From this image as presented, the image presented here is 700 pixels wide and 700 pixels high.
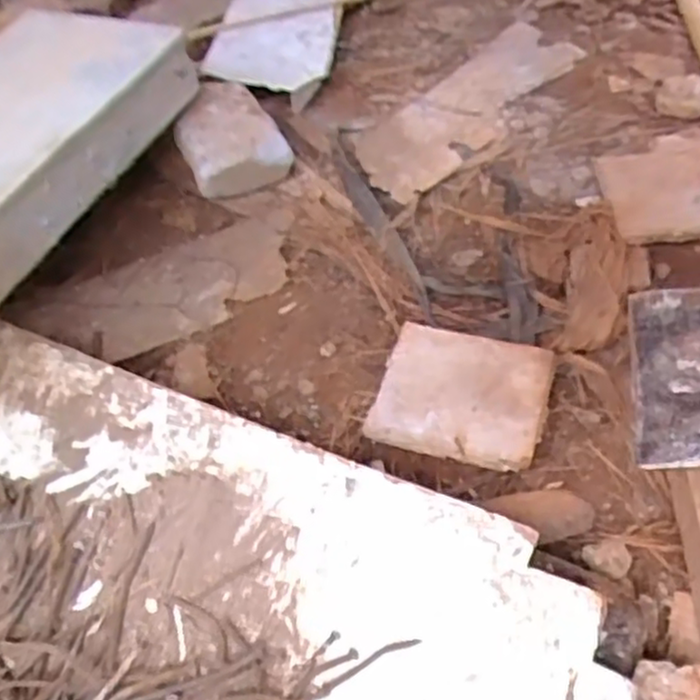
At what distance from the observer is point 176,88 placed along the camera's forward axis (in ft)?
1.854

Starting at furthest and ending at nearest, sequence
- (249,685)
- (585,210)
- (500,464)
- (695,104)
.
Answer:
(695,104)
(585,210)
(500,464)
(249,685)

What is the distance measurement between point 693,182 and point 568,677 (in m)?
0.393

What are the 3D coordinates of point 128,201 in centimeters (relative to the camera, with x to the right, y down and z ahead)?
(-18.2, -12.2, 59.5)

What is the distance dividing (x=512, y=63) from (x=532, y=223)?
0.201 meters

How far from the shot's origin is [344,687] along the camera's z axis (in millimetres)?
334

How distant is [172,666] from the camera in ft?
1.118

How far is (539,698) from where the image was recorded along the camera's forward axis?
32.5cm

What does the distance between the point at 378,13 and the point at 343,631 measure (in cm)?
64.0

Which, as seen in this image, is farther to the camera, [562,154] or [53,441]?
[562,154]

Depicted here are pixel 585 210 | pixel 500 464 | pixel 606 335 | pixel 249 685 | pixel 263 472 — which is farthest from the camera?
pixel 585 210

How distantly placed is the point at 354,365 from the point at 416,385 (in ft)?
0.166

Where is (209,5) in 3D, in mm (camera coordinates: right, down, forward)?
(-156, -381, 802)

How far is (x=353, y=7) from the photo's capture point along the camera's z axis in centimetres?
75.8

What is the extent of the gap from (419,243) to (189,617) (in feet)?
1.058

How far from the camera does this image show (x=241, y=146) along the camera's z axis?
57.0cm

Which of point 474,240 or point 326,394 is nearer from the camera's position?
point 326,394

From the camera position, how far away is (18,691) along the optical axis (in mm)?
332

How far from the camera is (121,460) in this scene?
1.339 feet

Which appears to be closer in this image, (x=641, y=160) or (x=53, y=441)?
(x=53, y=441)

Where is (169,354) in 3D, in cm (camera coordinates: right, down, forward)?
(-13.0, 0.3, 52.1)

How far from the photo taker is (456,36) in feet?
2.418

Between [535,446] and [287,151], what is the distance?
31.6 centimetres
